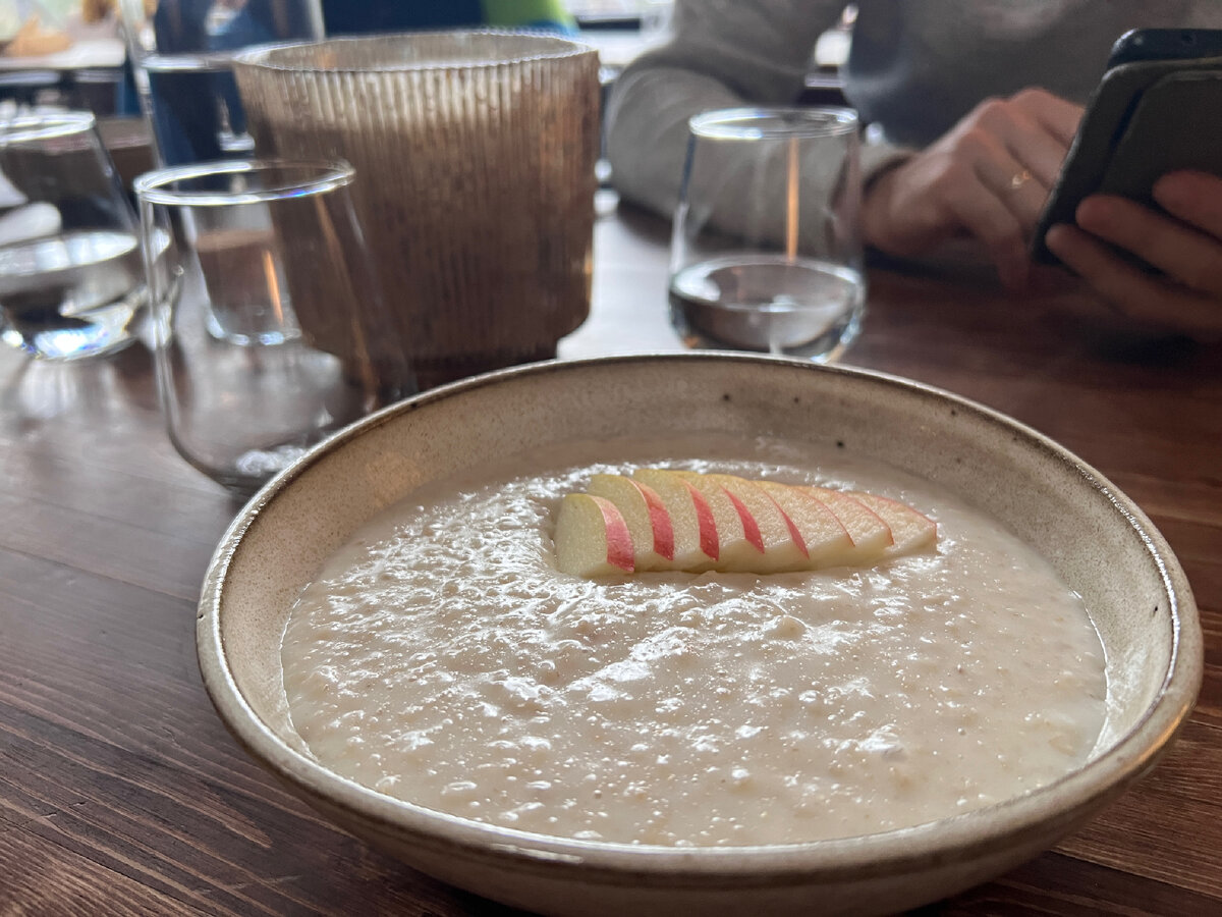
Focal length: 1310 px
The width of the drinking glass at column 263, row 312 is eight centimetres.
The distance from the drinking glass at column 263, row 312 to the creamy porridge at column 685, row 670 is twenty-one centimetres.
The width across the glass with water at column 770, row 232 works out to nine centimetres.
A straight line from the speckled bowl rim at column 725, row 858 to the glass with water at column 770, row 232 would be thirty-one centimetres long.
